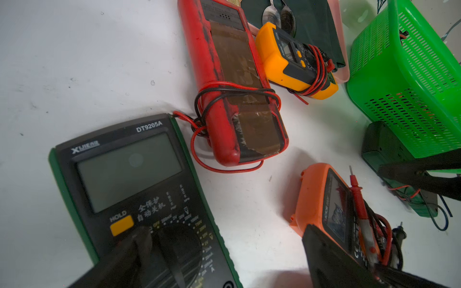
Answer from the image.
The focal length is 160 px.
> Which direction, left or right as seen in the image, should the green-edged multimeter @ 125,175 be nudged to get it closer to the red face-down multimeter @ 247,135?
Right
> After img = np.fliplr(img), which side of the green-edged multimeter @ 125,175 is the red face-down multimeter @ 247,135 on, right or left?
Left
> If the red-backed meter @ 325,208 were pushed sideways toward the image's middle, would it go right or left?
Left
